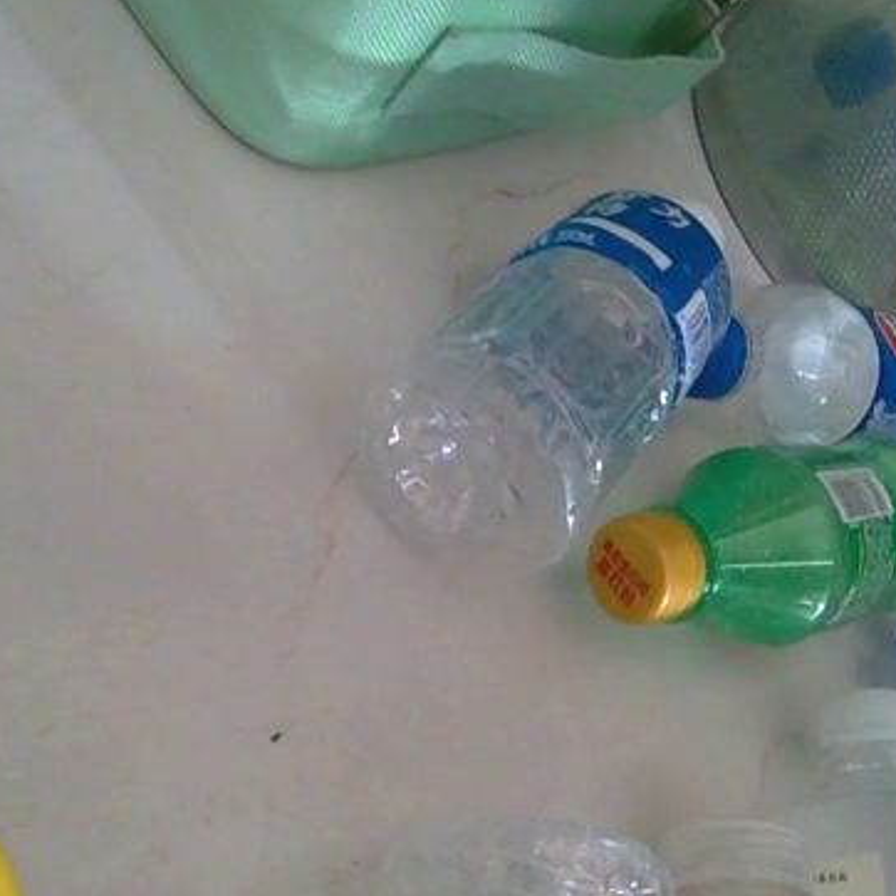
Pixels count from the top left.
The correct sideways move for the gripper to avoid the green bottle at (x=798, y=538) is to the left.
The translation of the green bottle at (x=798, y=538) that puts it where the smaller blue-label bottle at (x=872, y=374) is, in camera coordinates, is 0.051 m to the right, 0.057 m up and 0.075 m forward.
